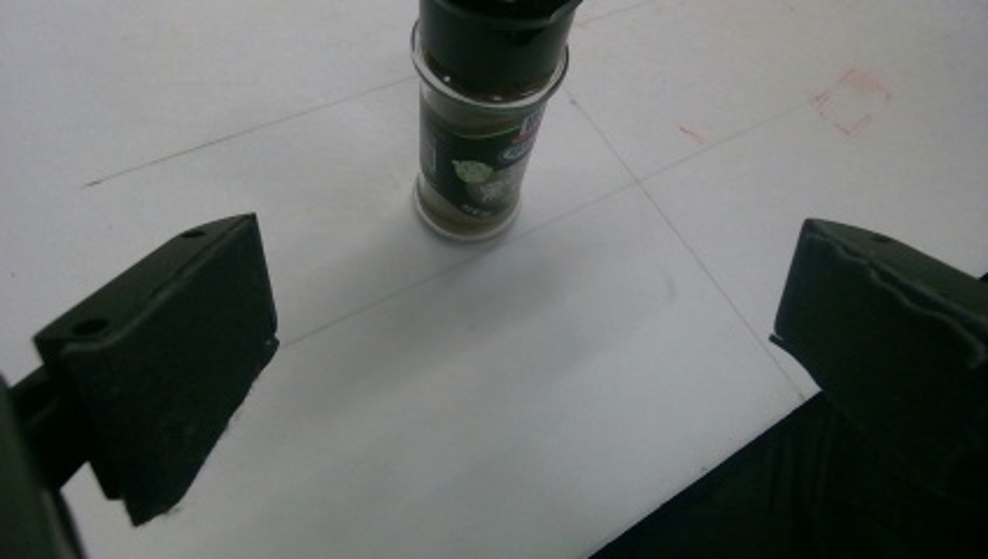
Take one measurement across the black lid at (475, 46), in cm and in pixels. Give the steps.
Physical size ≈ 3.4 cm
Endpoints: (425, 46), (565, 46)
Apparent size = 565 - 425 = 140 px
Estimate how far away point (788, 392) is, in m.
0.188
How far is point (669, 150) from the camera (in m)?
0.229
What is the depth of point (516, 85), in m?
0.125
